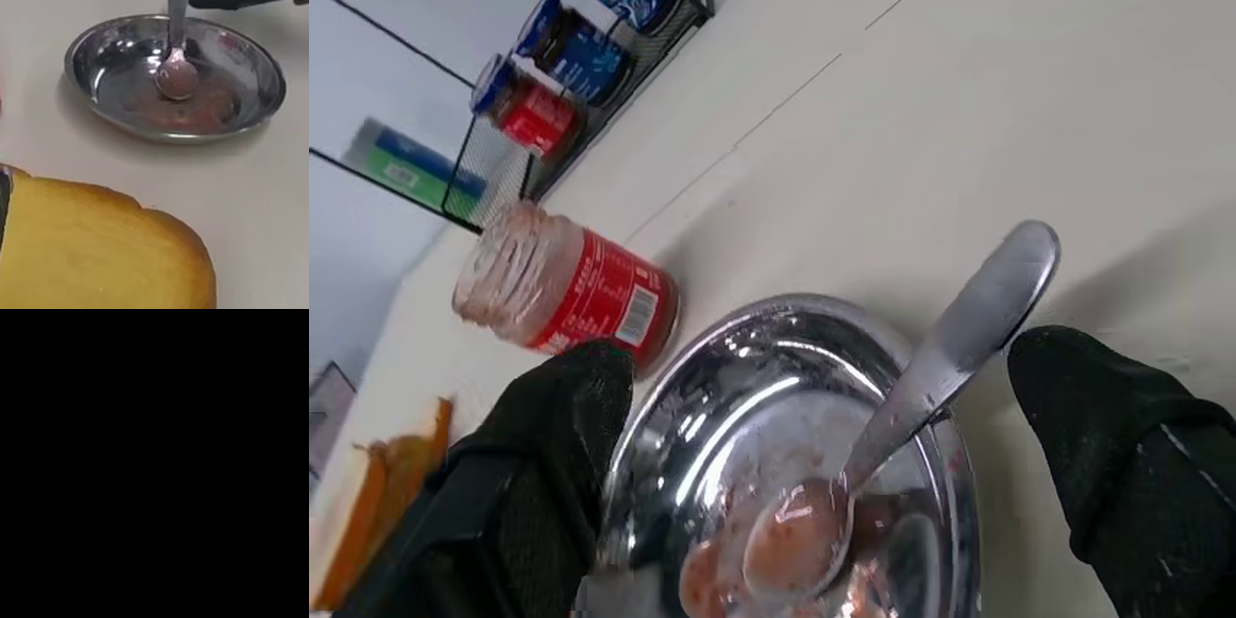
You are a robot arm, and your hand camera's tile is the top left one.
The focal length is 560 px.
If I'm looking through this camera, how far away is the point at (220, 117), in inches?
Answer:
Its depth is about 13.9 in.
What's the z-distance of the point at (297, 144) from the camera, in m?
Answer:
It's roughly 0.344 m from the lens.
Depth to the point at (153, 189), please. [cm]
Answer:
Approximately 30.6 cm.
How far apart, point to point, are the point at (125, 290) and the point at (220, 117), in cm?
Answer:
Roughly 15.5 cm.
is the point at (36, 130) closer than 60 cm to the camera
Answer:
yes
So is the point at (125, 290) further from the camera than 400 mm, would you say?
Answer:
no
